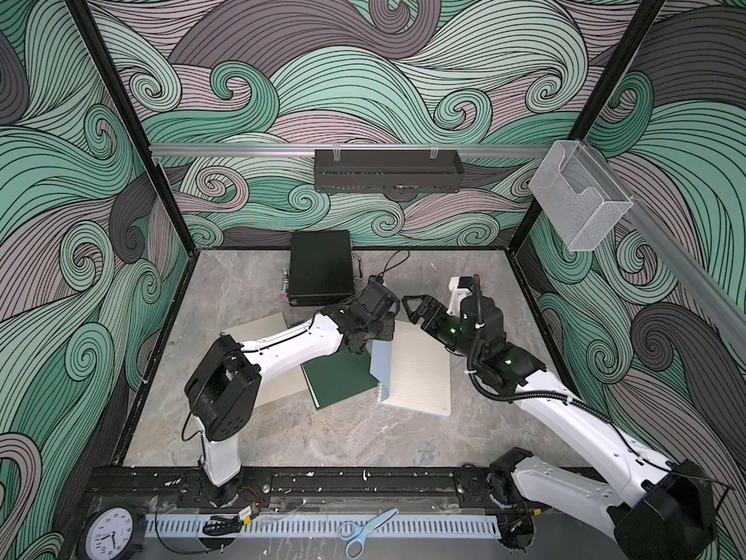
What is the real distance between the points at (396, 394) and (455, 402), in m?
0.153
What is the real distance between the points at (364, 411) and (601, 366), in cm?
62.2
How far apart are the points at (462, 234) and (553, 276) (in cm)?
32.5
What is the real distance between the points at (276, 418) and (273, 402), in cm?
4.1
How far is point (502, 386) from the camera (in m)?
0.553
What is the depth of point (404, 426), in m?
0.839
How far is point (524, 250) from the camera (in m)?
1.223
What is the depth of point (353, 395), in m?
0.888
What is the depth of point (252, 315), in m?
1.056
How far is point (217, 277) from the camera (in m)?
1.156
